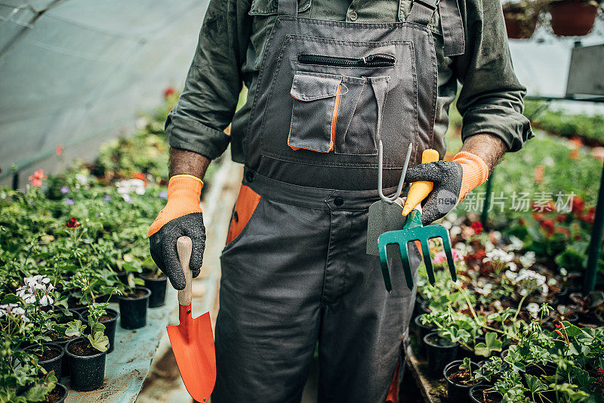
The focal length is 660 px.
I'm wondering how far the orange glove cuff at (179, 200) is from the overall chest pocket at (337, 106). approx. 30.6cm
For the log: distance between the orange and black glove at (179, 226) and the black plastic pot at (85, 368)? approx. 31.7cm
5cm of clearance, enough for the garden fork? no
Quick one: is the overall chest pocket under 10cm wide? no
How much does the orange glove cuff at (179, 200) measure along its longest side? approx. 12.4cm
Figure out the length of the black plastic pot at (85, 368). approx. 9.3cm
Pick the farther one: the black plastic pot at (85, 368) or the overall chest pocket. the black plastic pot
